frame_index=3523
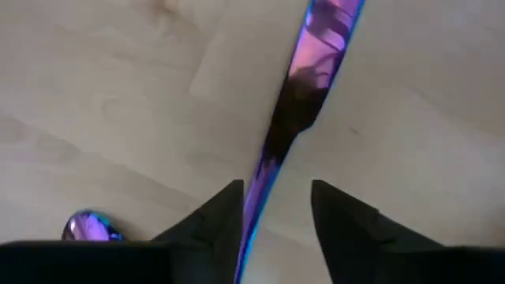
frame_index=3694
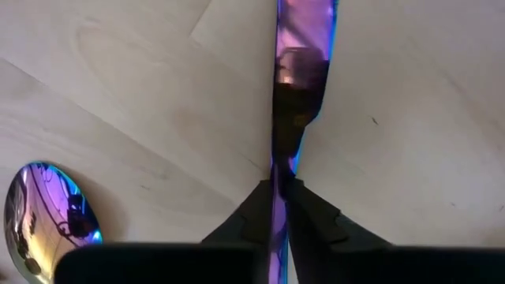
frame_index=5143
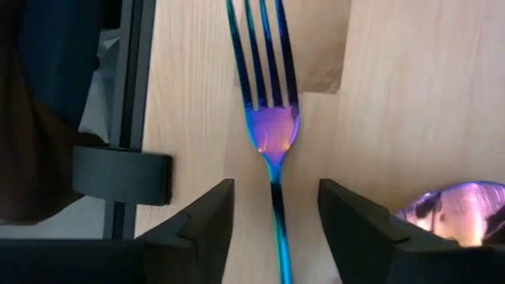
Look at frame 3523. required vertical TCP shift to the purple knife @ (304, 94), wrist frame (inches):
up by 1.5
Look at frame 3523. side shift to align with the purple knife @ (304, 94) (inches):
right by 0.4
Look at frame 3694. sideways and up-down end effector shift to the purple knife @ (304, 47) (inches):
right by 0.2, up by 2.2
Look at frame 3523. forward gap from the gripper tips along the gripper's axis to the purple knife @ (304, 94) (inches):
0.5
